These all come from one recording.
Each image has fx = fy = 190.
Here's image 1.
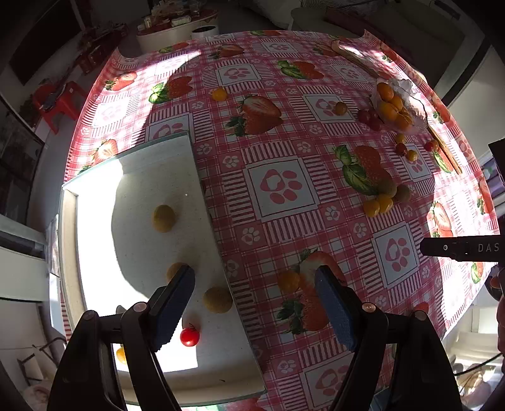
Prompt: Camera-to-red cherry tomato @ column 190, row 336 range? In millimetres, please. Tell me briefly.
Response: 153 millimetres, roughly.

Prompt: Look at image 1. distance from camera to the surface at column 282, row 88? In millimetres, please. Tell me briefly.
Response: I'd estimate 273 millimetres.

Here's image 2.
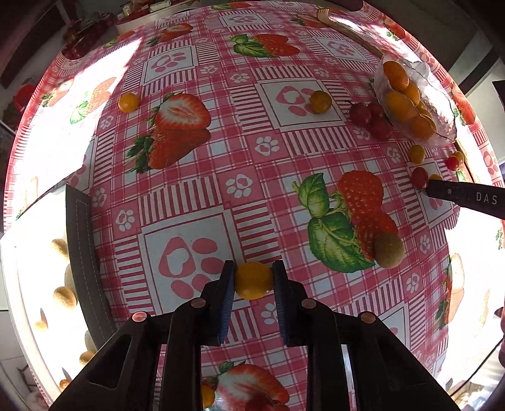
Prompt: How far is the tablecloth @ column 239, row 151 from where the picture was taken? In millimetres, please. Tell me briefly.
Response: It's 144 millimetres away.

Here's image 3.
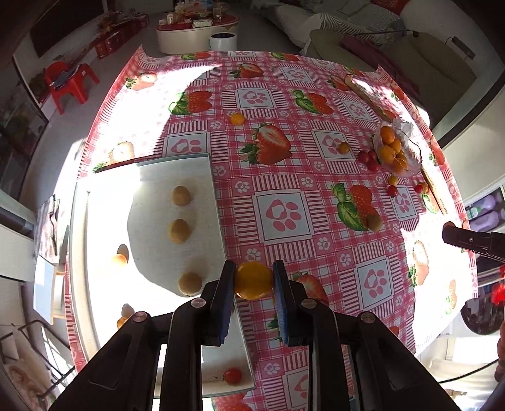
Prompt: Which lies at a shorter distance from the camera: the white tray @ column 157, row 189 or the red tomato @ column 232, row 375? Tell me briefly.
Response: That would be the red tomato.

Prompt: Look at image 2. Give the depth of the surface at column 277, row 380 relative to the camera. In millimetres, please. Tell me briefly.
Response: About 108 millimetres.

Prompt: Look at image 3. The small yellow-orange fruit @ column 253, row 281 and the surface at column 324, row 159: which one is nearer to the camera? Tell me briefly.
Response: That would be the small yellow-orange fruit @ column 253, row 281.

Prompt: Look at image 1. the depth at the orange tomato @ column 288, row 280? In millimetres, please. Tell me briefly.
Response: Looks like 173 millimetres.

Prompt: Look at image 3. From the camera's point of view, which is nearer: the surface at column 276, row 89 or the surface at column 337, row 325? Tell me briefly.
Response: The surface at column 337, row 325 is closer.

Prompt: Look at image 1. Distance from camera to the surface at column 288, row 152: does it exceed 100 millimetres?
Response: yes

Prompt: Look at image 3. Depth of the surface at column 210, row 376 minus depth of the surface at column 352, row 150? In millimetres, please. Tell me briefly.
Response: Roughly -147 millimetres.

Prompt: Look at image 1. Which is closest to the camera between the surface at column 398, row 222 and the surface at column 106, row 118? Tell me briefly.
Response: The surface at column 398, row 222 is closest.

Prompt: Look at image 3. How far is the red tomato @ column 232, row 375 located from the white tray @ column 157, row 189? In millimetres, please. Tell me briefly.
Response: Straight line: 251 millimetres.

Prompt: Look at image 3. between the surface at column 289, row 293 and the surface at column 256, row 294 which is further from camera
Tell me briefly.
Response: That would be the surface at column 256, row 294.

